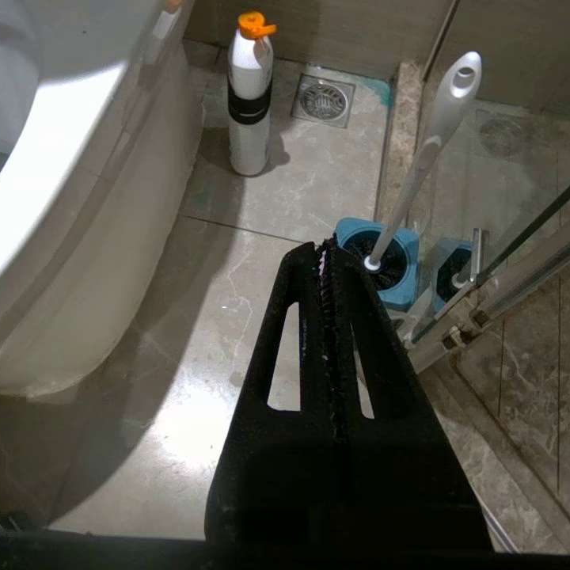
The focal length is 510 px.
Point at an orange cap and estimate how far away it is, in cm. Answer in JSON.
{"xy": [254, 28], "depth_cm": 59.0}
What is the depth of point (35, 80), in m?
0.485
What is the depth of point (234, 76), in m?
0.652
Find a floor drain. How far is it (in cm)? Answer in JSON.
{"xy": [321, 105], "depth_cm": 90.1}
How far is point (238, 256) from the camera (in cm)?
78.7
